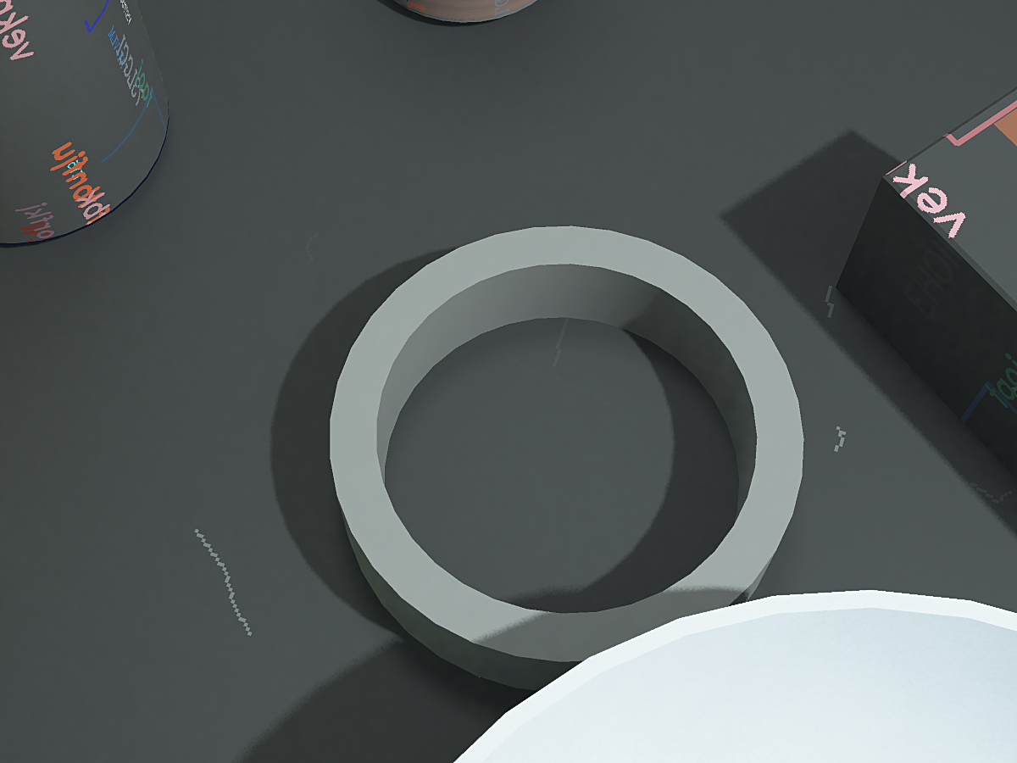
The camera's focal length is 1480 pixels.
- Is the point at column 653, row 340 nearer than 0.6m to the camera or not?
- yes
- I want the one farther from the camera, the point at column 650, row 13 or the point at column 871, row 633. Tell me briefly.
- The point at column 650, row 13 lies farther out.
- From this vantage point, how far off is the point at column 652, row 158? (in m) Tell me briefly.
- I'd say 0.352m.
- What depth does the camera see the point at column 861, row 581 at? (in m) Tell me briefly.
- Its depth is about 0.307m.
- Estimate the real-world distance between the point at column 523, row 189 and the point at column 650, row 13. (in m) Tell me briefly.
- Roughly 0.061m.
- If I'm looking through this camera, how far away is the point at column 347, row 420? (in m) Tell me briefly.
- It's 0.296m away.
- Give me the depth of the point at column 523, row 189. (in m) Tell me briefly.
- It's about 0.348m away.
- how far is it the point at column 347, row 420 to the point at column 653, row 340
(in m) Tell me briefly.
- Around 0.075m, point to point.
